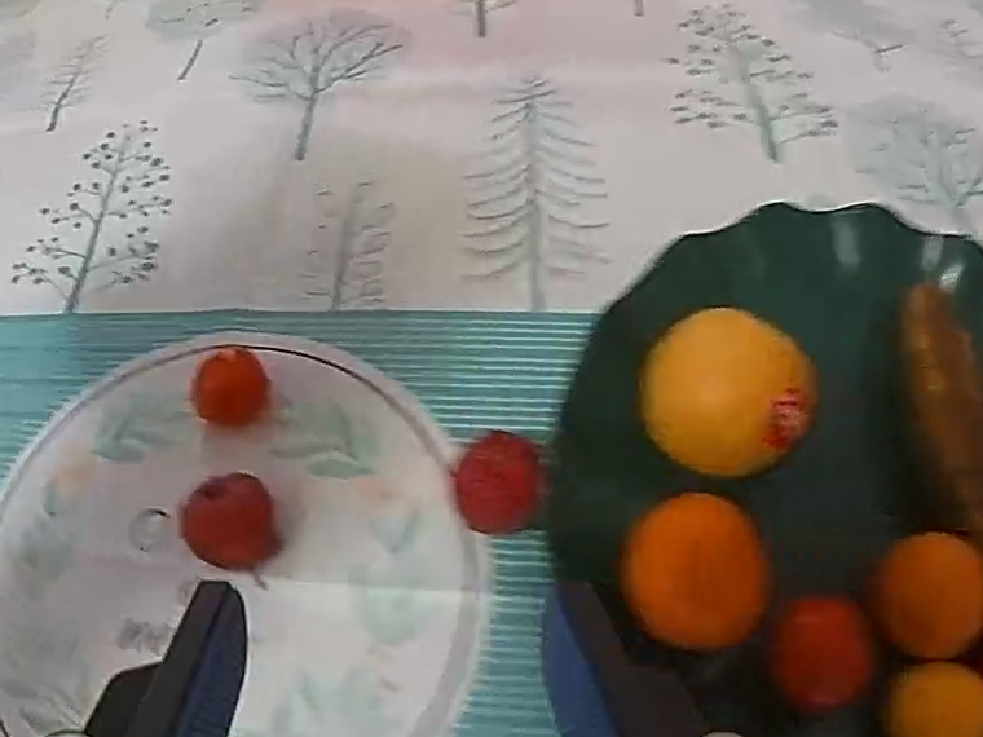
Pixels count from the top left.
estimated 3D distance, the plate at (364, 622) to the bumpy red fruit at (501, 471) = 2.7 in.
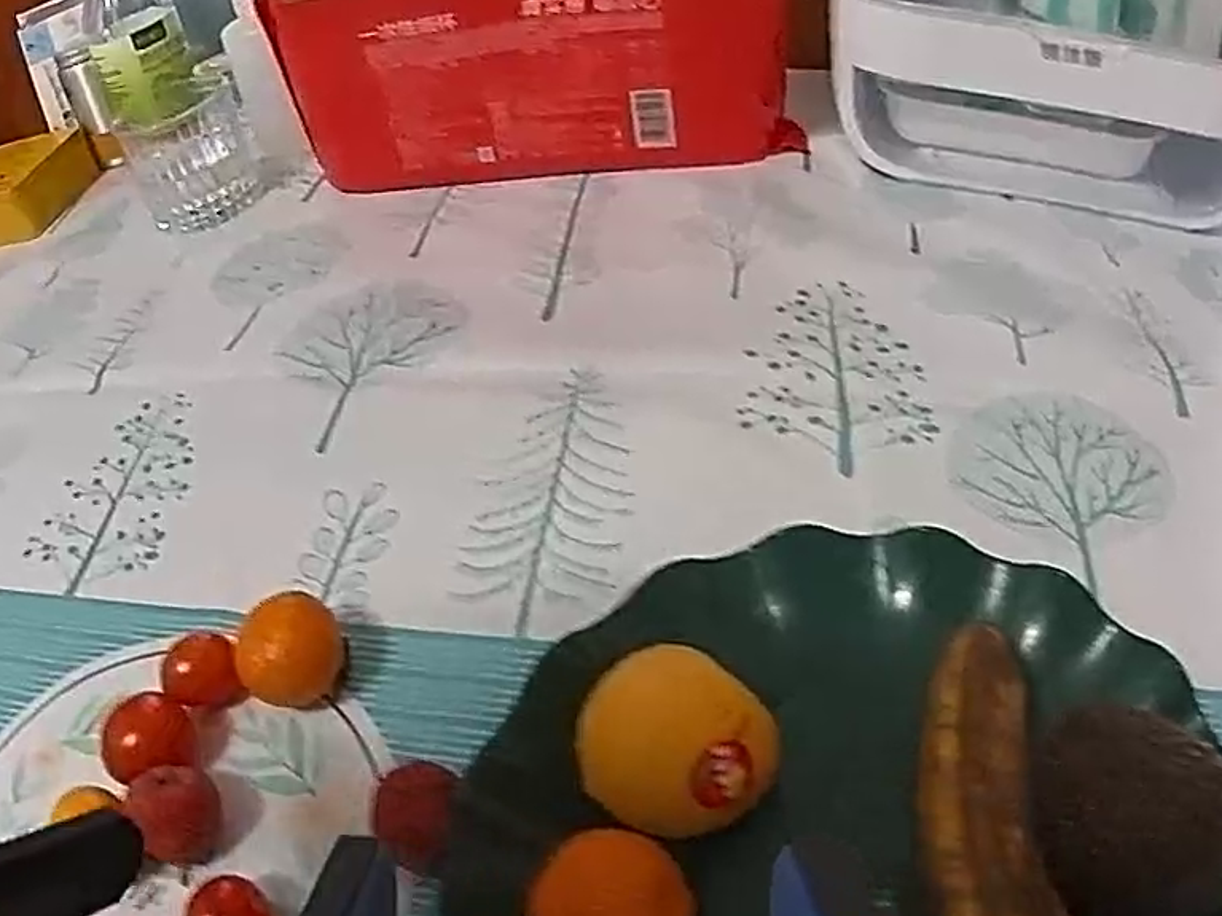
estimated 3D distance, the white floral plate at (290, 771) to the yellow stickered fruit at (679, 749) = 5.8 in.
